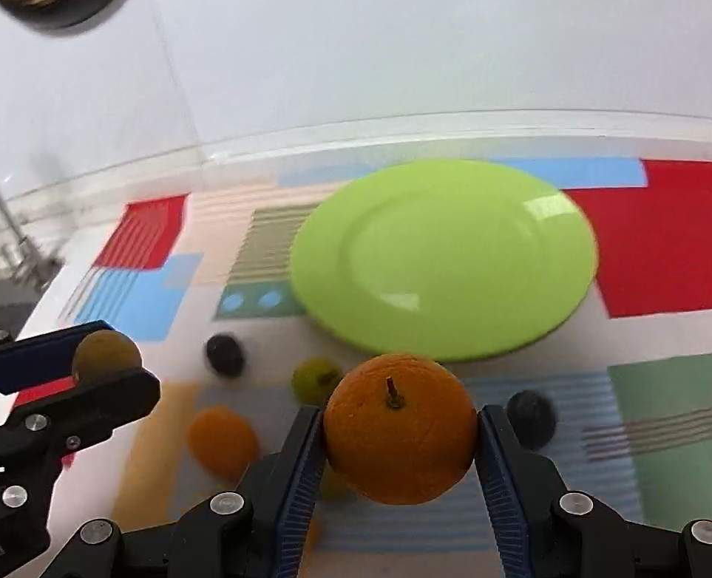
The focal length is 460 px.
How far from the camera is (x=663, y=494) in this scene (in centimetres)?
17.4

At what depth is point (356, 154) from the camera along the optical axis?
404 millimetres

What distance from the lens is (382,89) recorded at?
37.2cm

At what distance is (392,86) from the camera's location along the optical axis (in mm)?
370

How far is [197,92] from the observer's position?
15.23 inches

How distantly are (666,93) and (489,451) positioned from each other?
0.410 metres

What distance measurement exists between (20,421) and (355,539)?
161 millimetres

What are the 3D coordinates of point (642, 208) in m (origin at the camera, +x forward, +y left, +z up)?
(0.330, -0.243, 0.071)

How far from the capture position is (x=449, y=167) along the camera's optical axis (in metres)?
0.384

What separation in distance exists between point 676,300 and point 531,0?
26.1 cm

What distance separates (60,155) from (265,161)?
0.271 meters

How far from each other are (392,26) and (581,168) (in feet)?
0.684

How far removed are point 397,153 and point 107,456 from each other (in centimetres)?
33.9

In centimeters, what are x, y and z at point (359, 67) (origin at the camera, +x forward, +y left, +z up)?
(36.0, 0.0, 19.1)

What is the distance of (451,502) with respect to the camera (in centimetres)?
20.2

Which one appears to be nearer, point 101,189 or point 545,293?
point 545,293

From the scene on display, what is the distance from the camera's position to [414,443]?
96mm

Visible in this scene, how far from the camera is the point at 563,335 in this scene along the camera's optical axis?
26.1 centimetres

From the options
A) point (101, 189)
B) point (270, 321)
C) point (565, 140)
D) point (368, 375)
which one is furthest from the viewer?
point (101, 189)

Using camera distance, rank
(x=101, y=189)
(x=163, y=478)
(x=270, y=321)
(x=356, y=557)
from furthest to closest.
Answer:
(x=101, y=189)
(x=270, y=321)
(x=163, y=478)
(x=356, y=557)

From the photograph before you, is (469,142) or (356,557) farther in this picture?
(469,142)

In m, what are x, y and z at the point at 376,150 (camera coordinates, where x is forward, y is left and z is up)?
(0.399, -0.017, 0.125)
